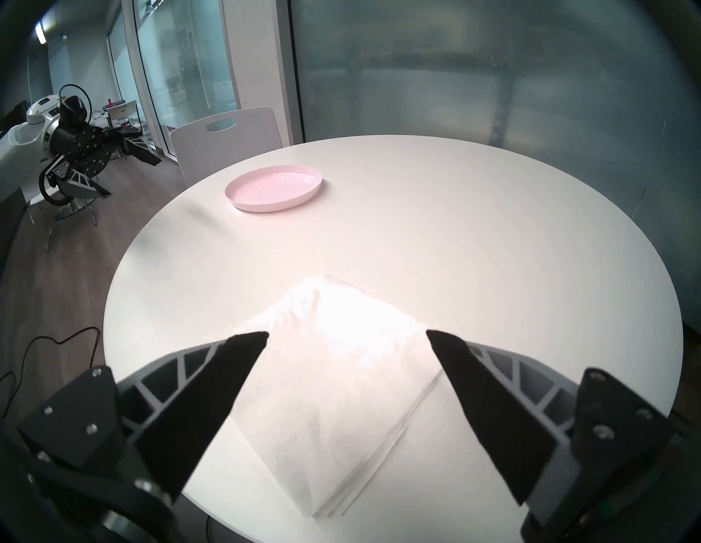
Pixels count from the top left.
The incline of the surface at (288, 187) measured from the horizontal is 0 degrees.
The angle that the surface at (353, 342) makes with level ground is 1 degree.
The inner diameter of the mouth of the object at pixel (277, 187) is 173 mm.
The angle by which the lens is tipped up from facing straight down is 48 degrees.
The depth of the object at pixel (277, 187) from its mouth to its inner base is 18 mm.
